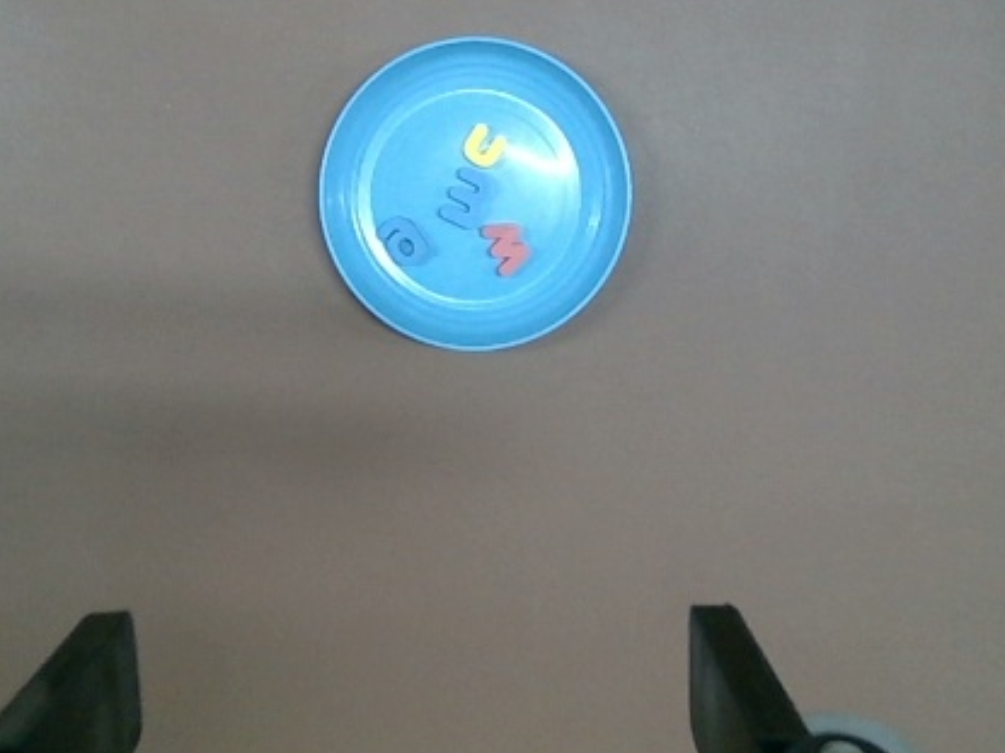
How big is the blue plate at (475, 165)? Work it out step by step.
True span ≈ 19.8 cm
Edge pixels: (475, 37), (475, 349)
Span in pixels = 349 - 37 = 312 px
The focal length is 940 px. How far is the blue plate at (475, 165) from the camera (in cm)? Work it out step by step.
Distance = focal length · true span / span in pixels = 940 · 19.8 / 312 = 59.7 cm
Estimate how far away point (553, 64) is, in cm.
58.4
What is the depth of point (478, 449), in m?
0.632
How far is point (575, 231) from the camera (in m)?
0.609
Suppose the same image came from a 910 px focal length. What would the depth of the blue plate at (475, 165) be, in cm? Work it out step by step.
Distance = focal length · true span / span in pixels = 910 · 19.8 / 312 = 57.8 cm
